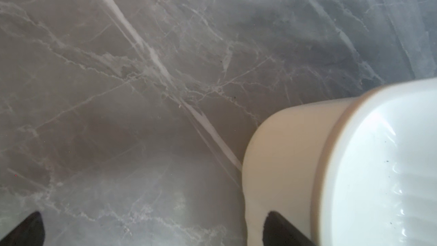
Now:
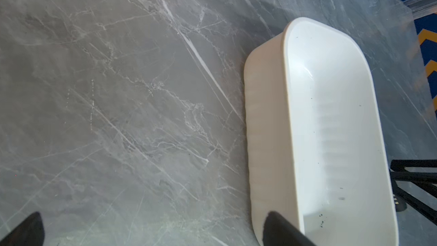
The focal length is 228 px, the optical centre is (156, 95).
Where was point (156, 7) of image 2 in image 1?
[136, 65]
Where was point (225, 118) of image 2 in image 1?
hidden
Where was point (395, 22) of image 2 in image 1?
out of view
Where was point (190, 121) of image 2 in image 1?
out of view
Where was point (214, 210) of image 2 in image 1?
out of view
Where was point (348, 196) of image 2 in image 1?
out of view
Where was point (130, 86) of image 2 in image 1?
[88, 229]
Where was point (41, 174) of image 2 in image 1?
out of view
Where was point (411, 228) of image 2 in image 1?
out of view
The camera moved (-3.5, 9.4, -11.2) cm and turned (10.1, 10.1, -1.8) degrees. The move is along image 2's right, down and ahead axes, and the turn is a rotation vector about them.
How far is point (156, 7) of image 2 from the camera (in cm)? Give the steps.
Same point in image 1: (136, 65)
Lens distortion: small, but non-square pixels can throw off triangulation
Depth ≈ 24.2 cm
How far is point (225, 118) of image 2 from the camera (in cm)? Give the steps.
Same point in image 1: hidden, so can't triangulate
Depth ≈ 25.4 cm
